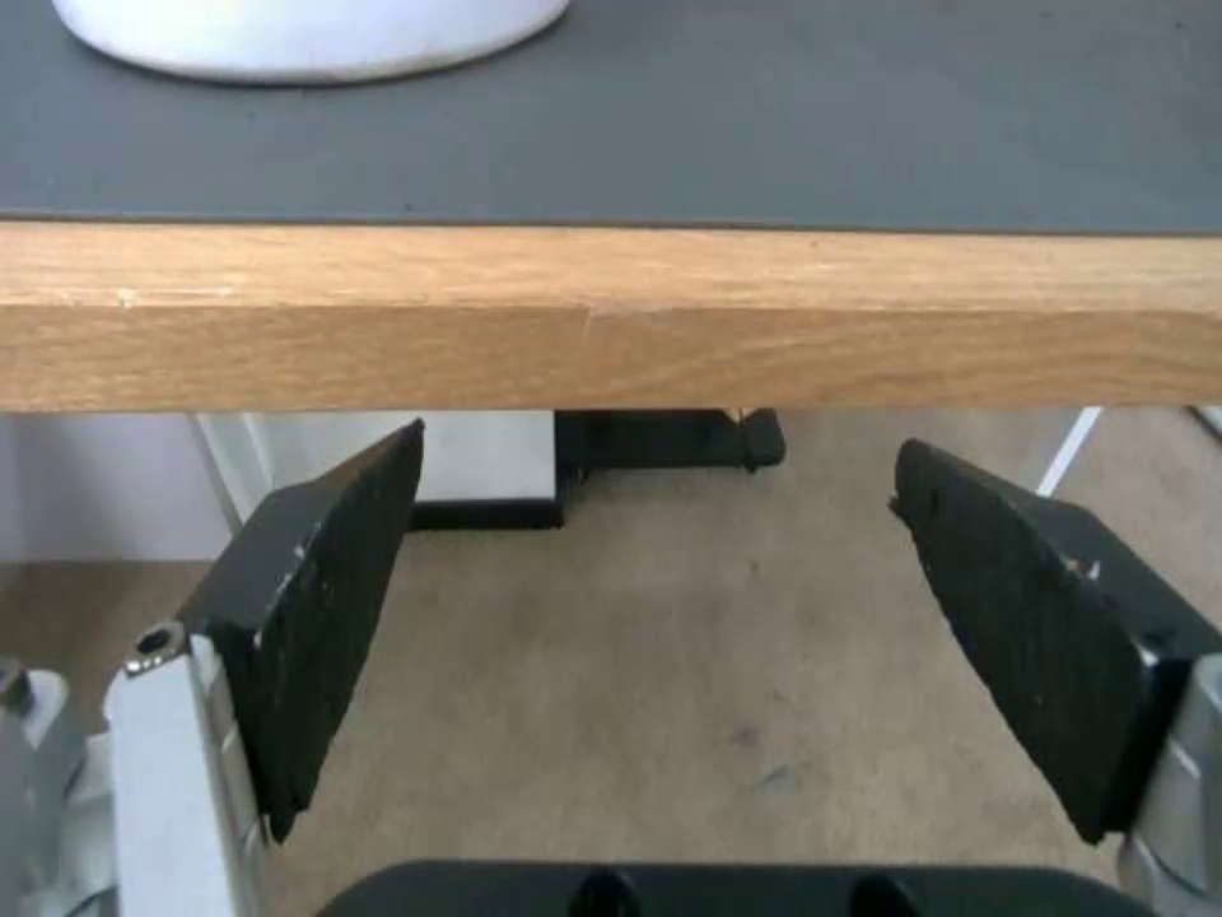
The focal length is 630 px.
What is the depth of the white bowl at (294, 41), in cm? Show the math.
Actual size ≈ 13.0 cm
Opposite edges: (84, 41), (517, 41)
Size in pixels = 517 − 84 = 433 px
Depth = focal length × actual size ÷ size in pixels = 630 × 13.0 ÷ 433 = 18.9 cm
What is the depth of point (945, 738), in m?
0.92
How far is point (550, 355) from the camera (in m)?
0.14
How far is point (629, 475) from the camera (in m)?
1.22
